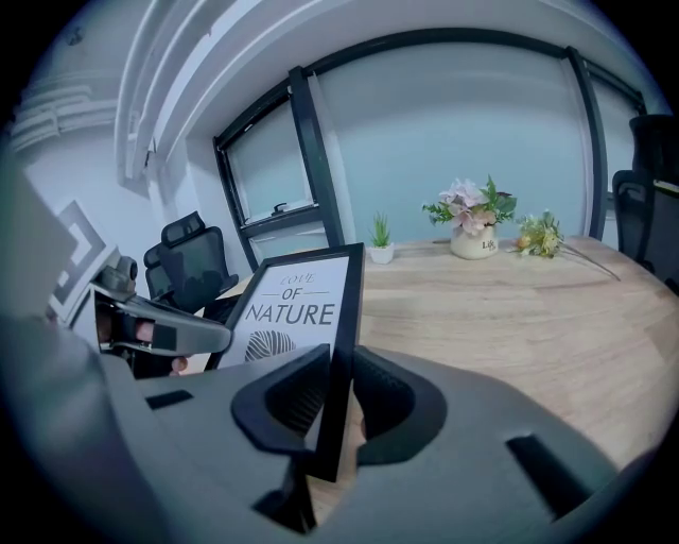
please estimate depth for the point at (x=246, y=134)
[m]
0.872 meters
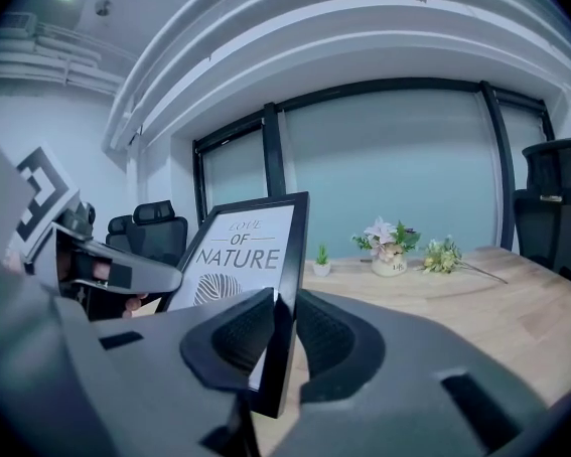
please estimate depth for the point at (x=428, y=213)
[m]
0.716 meters
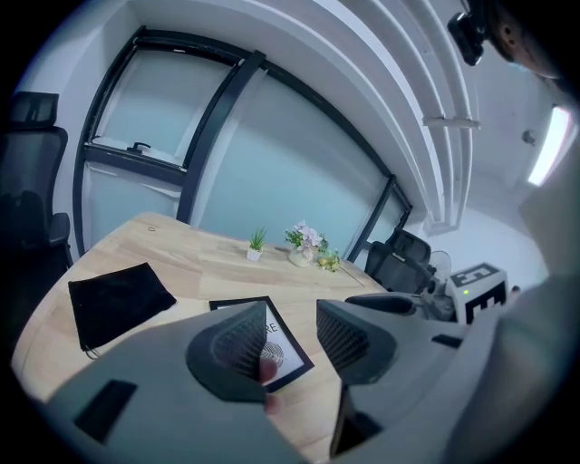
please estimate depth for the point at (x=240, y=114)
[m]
0.634 meters
